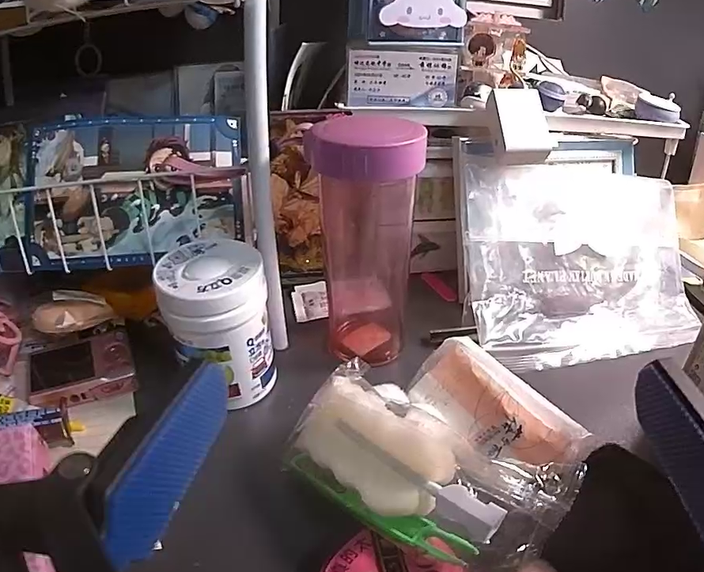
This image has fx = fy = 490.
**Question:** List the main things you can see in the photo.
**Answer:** There is a tall pink tumbler, a white lidded tub, a clear plastic packet with pale contents, a shiny silver pouch, a white pole, and some illustrated pictures.

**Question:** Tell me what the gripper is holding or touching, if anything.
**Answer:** Nothing that can be seen.

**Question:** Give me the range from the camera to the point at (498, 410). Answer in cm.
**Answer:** 27.9 cm

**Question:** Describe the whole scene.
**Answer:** A cluttered dark desk is seen between the two blue-padded jaws of a gripper. Containers and plastic packaging sit on the desk, with colourful illustrated pictures and a white rack on the left. Small ornaments crowd a white shelf at the back right.

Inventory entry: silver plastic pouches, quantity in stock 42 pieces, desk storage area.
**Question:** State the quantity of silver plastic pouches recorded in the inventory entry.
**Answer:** The inventory entry records 42 pieces.

